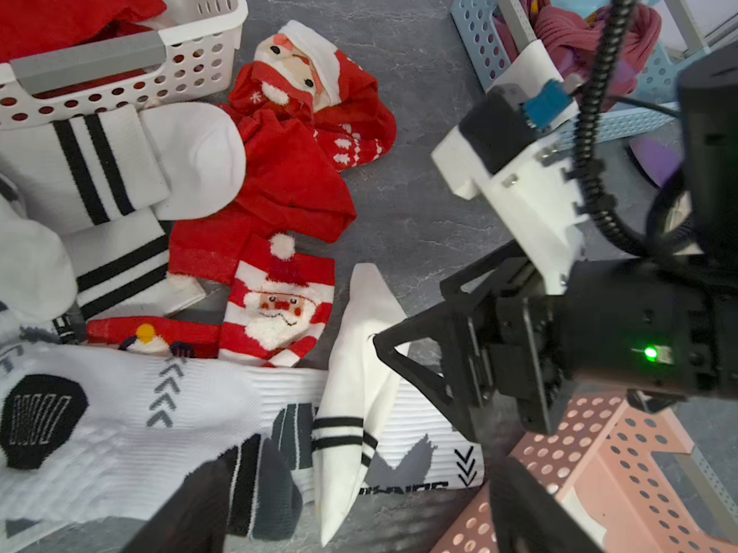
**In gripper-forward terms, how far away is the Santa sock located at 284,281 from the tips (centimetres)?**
19.8 cm

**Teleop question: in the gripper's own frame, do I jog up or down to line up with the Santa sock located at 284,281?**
Down

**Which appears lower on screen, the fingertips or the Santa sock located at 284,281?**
The fingertips

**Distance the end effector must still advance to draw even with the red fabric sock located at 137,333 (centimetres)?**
14.0 cm

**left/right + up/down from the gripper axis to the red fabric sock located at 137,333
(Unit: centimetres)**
Left: 13.9 cm, down: 6.0 cm

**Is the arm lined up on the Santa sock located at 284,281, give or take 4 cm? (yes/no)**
No

